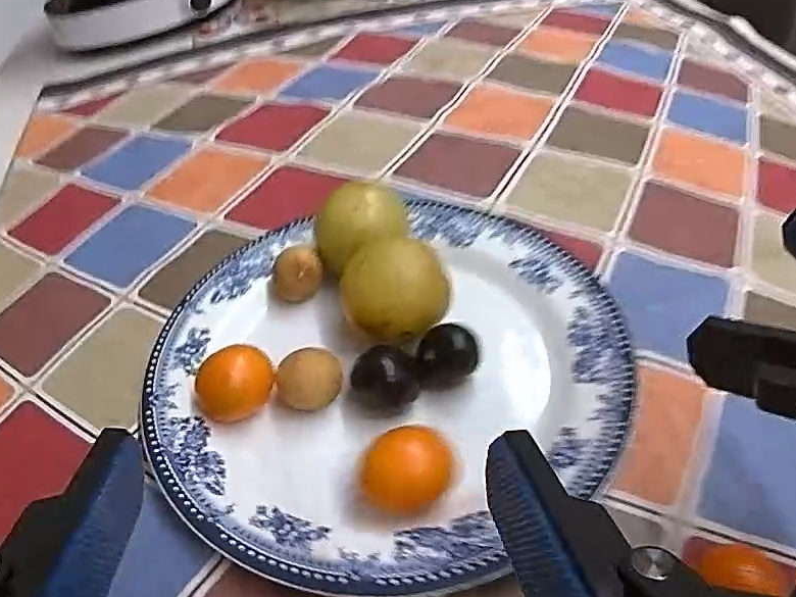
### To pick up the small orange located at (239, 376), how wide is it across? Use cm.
~3.5 centimetres.

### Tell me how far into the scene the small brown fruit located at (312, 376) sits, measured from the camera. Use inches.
~10.0 inches.

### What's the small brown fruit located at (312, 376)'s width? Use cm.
~2.7 centimetres.

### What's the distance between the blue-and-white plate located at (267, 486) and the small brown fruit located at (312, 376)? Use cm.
~4.9 centimetres.

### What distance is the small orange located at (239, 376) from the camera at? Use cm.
~25.6 centimetres.

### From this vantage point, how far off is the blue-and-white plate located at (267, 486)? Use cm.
~23.6 centimetres.

